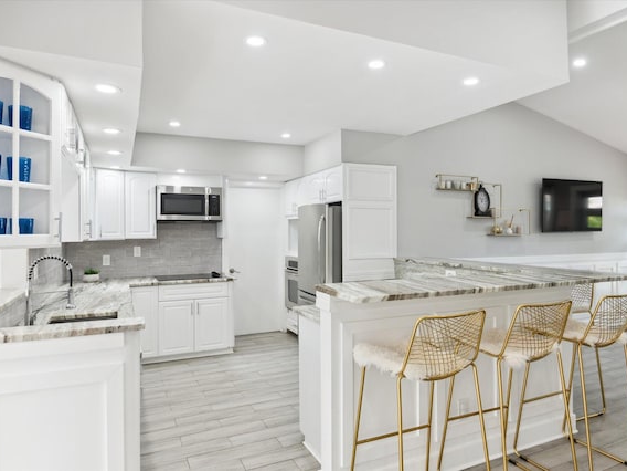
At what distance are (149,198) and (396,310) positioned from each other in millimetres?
3442

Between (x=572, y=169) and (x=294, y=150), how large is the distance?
3.97m

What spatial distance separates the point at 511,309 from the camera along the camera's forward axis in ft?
8.87

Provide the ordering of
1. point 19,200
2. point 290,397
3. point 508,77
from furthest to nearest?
point 290,397, point 508,77, point 19,200

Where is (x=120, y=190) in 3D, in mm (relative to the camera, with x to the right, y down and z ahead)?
(-2157, -501, 4599)

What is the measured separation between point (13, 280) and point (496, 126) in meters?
5.31

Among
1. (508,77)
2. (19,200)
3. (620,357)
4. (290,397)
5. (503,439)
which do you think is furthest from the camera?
(620,357)

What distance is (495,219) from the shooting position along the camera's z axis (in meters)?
5.28

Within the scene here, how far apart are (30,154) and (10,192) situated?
241 mm

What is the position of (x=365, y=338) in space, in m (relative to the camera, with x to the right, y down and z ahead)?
(0.29, 0.56, 2.27)

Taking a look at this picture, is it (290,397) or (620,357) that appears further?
(620,357)

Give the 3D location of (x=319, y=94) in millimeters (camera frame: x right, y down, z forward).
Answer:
(47, -1119, 3301)

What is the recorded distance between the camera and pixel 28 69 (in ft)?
6.04

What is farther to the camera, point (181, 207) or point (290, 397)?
point (181, 207)

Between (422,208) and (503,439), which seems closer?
(503,439)

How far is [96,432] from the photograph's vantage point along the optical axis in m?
1.77

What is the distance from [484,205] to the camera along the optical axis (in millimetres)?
5168

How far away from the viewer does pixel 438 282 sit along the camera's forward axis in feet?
8.28

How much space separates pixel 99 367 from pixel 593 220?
21.5 ft

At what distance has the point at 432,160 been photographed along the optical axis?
4.85m

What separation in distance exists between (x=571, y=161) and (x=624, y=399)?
3587 mm

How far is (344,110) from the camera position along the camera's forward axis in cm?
369

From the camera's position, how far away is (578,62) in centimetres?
438
